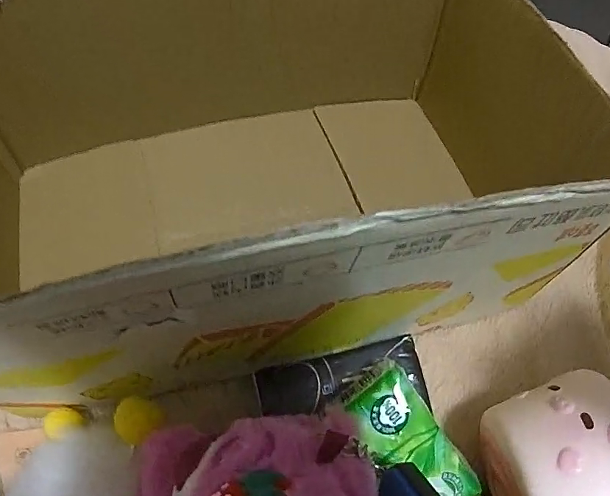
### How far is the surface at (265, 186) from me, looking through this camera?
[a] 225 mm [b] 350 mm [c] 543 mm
[a] 225 mm

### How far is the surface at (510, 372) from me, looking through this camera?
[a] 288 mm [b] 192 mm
[b] 192 mm

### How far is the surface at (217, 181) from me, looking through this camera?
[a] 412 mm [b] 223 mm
[b] 223 mm

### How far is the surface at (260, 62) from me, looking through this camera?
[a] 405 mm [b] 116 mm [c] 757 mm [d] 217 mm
[d] 217 mm

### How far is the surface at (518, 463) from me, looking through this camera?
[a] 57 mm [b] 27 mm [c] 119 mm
[c] 119 mm

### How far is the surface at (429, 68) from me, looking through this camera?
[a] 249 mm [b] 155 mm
[a] 249 mm

